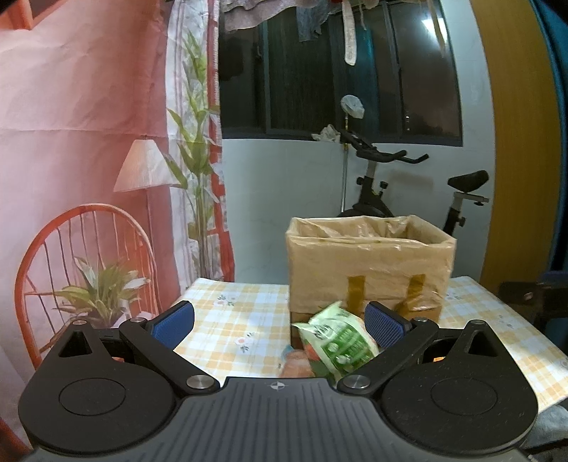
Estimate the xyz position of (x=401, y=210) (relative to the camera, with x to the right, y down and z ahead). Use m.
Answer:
(0.845, -0.203, 1.665)

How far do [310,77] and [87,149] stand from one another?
187.3cm

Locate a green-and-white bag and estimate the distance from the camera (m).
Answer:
[337,340], 0.301 m

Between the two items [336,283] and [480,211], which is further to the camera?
[480,211]

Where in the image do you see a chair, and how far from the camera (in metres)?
[88, 255], 0.405 metres

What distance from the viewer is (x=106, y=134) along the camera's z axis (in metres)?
0.420

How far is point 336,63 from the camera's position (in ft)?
5.964

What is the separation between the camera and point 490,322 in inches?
18.29

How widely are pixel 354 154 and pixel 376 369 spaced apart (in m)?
2.032

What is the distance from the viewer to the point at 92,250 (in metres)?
0.413

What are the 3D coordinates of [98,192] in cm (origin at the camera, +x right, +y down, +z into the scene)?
(-34.4, -9.4, 42.1)

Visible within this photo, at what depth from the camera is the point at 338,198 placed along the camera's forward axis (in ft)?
6.388

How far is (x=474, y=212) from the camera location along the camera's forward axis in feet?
4.063

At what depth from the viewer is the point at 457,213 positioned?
113.6 centimetres

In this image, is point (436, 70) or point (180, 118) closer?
point (180, 118)

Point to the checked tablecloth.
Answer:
(230,319)

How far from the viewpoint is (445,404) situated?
44 mm

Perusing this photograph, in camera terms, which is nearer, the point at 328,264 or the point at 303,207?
the point at 328,264

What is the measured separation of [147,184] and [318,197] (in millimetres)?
1385

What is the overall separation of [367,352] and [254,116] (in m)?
1.598

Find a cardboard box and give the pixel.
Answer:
(369, 266)
